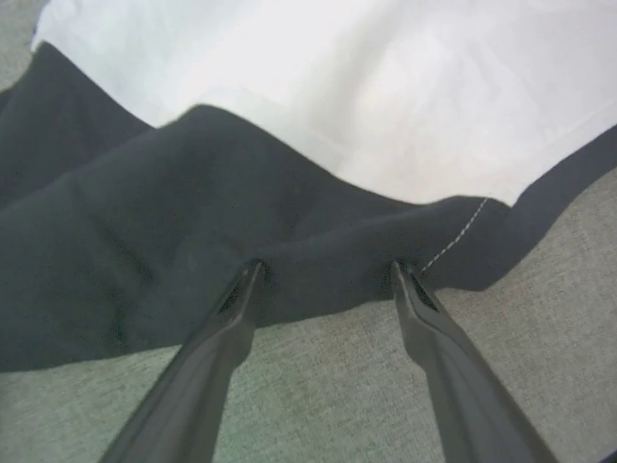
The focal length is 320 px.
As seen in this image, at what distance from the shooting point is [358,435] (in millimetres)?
103

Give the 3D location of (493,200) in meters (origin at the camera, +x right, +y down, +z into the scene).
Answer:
(0.067, -0.011, 0.109)

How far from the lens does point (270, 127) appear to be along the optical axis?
11.2 cm

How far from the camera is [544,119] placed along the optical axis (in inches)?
4.53

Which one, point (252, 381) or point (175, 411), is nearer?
point (175, 411)

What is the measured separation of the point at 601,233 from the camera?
110 millimetres

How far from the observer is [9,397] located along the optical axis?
0.342 feet

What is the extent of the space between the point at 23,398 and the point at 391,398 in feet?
0.38

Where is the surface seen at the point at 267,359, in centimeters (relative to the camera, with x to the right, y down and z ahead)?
(-1.3, 4.1, 10.5)

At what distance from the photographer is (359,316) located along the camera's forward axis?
0.11 meters

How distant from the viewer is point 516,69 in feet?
0.38

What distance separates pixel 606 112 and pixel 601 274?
0.220ft

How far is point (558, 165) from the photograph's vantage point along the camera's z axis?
112 millimetres

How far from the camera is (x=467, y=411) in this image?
0.06 m

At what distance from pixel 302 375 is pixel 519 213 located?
9.6 centimetres

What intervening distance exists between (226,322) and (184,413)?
20 millimetres

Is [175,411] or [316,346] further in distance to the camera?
[316,346]

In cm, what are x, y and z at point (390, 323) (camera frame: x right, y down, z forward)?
(2.7, 3.1, 10.6)

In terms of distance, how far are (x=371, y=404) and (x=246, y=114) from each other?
0.11 metres

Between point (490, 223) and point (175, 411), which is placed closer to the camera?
point (175, 411)

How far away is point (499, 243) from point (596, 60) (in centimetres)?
9.6
